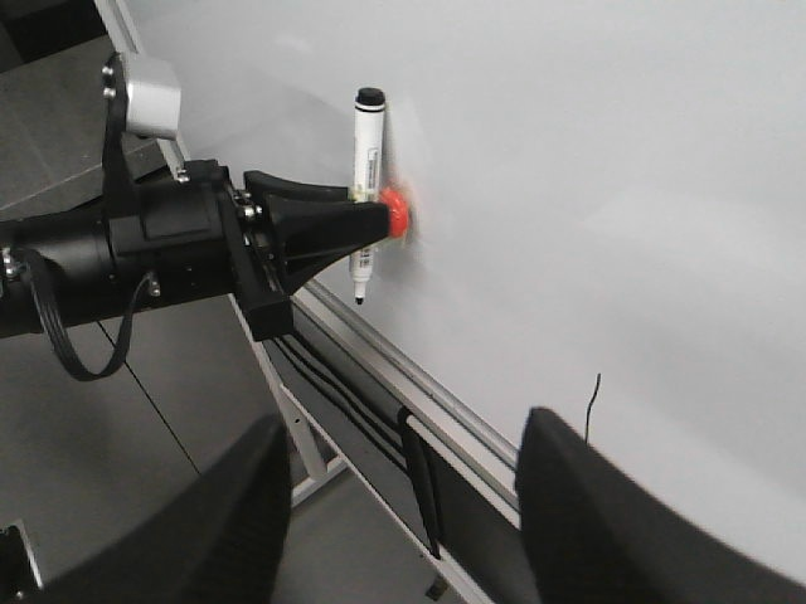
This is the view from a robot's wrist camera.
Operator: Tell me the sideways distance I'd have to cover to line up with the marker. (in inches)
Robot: Left: 0.6 inches
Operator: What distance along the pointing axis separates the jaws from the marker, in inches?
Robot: 9.2 inches
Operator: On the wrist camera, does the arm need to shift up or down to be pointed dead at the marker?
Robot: Up
